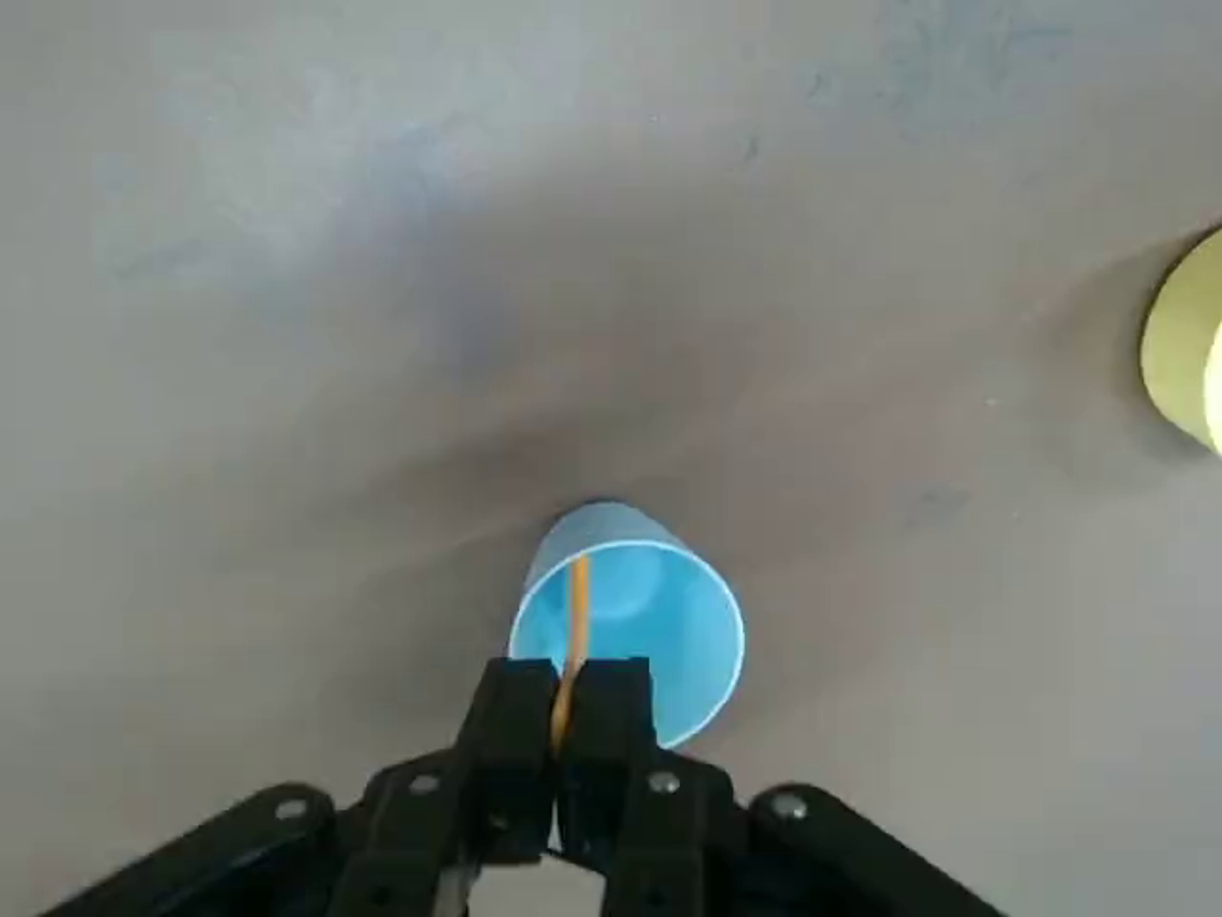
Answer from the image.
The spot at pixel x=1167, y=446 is 0 cm above the work surface.
